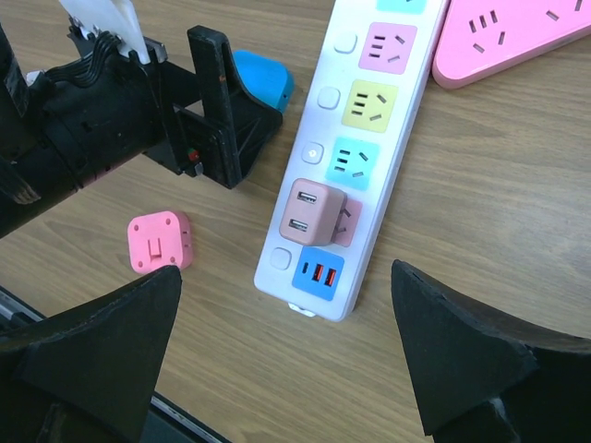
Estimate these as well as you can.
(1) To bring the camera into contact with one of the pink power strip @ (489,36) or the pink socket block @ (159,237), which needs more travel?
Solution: The pink socket block
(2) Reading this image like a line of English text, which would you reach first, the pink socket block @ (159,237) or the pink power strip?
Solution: The pink socket block
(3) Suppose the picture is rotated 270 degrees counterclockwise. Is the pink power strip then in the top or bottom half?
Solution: Bottom
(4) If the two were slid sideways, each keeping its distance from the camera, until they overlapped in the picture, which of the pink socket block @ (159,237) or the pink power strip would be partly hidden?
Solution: The pink socket block
